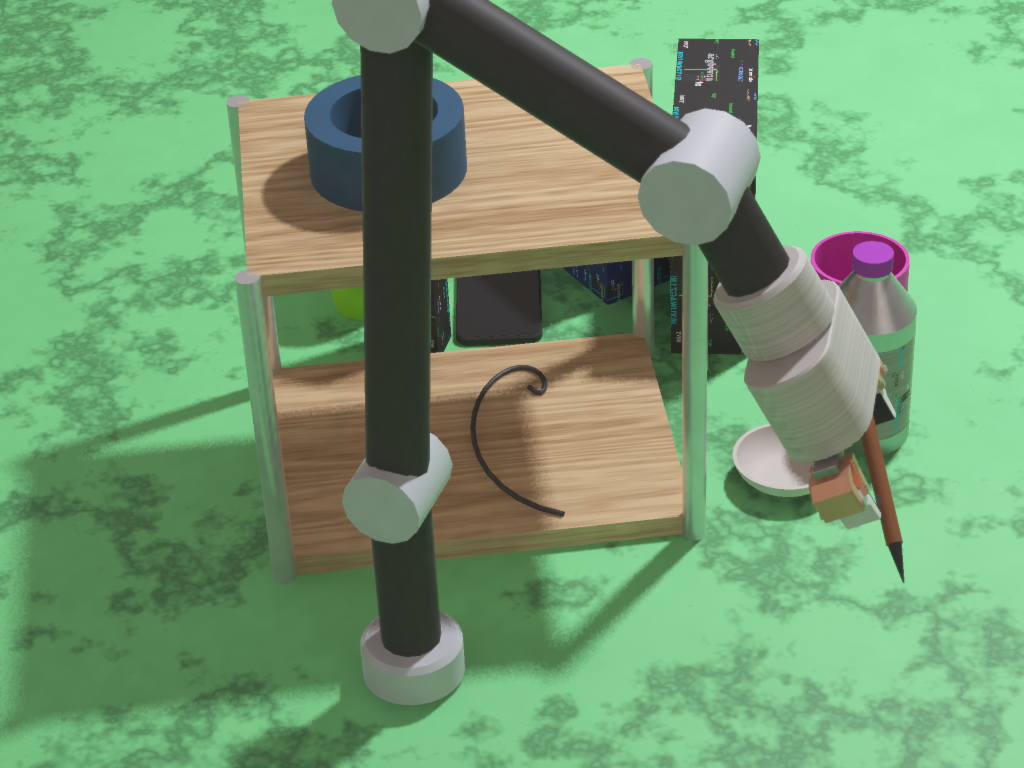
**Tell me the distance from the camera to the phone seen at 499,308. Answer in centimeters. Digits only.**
206

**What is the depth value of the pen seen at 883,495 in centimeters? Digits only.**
147

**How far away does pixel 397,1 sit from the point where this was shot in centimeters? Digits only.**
136

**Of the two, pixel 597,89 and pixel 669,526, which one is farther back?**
pixel 669,526

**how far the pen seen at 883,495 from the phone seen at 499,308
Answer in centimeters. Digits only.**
65

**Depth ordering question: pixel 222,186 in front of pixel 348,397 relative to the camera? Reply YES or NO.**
NO

